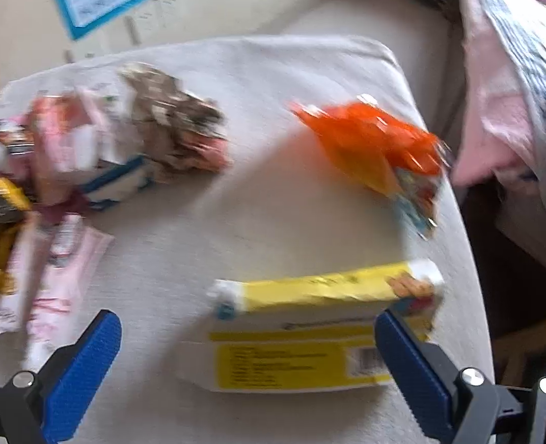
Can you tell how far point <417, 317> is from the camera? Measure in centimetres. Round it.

~14 cm

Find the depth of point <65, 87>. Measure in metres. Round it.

~0.30 m

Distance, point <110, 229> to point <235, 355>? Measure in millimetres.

~132 mm

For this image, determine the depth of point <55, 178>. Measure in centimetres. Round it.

~16 cm

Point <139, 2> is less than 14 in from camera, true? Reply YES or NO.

NO

